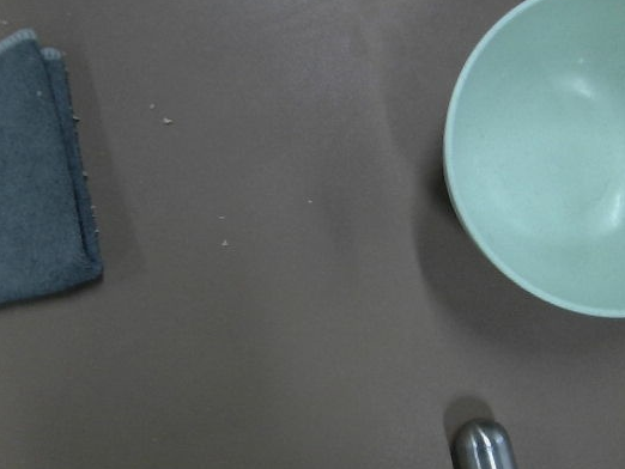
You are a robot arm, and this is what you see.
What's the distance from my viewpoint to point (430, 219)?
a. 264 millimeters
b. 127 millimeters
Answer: a. 264 millimeters
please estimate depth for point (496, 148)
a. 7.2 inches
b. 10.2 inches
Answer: b. 10.2 inches
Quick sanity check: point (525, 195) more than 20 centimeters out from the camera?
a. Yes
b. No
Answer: a. Yes
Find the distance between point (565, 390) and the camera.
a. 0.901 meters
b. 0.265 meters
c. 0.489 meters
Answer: b. 0.265 meters
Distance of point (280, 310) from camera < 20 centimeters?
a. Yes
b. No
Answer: b. No
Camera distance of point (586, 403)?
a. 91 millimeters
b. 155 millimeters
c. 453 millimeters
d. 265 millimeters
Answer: d. 265 millimeters
